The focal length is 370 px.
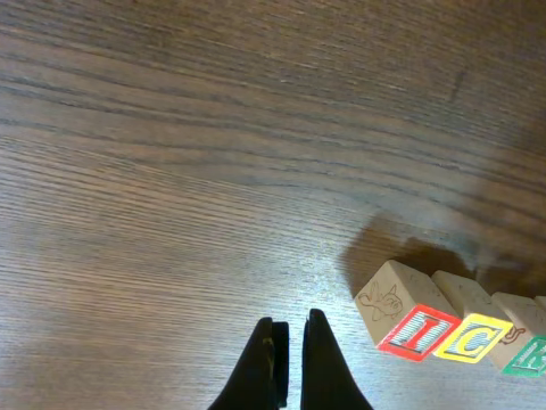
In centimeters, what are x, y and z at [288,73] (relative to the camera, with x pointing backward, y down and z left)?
(-12.7, -4.5, -0.5)

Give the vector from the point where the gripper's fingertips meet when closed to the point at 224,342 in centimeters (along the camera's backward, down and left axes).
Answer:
(-9.3, 3.6, 2.6)

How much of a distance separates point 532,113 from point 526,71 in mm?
19

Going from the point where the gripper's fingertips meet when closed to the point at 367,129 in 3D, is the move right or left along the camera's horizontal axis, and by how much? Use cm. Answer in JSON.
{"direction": "right", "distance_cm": 3.5}

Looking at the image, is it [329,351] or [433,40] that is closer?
[329,351]

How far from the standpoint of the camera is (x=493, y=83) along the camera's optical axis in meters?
0.140

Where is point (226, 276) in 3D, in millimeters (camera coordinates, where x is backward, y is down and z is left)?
(-167, 32, 21)

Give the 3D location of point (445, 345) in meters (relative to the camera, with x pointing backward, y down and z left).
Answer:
(-0.170, 0.066, -0.081)

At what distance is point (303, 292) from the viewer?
17.9 cm

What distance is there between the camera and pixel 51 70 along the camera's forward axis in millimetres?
116

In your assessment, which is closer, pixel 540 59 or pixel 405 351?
pixel 540 59

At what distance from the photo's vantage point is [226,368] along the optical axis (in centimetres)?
19.9

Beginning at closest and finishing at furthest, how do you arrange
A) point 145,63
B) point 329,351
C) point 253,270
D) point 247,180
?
point 329,351 → point 145,63 → point 247,180 → point 253,270

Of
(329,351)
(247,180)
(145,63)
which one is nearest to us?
(329,351)

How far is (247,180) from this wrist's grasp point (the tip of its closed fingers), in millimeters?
67

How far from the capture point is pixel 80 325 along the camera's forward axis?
168 millimetres

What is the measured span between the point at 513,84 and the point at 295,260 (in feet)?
0.374

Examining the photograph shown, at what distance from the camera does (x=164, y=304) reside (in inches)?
6.68

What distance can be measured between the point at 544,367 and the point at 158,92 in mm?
232

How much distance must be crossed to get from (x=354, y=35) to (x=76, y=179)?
0.110m

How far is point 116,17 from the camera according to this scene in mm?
111

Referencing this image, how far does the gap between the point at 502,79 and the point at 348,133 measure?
63 mm

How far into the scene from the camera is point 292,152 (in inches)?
5.57

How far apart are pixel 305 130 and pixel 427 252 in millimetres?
91

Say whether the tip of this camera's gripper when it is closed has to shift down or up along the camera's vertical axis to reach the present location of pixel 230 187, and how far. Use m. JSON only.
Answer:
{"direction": "up", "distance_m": 0.041}

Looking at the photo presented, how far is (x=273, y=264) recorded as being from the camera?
0.168 meters

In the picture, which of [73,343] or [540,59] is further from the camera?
[73,343]
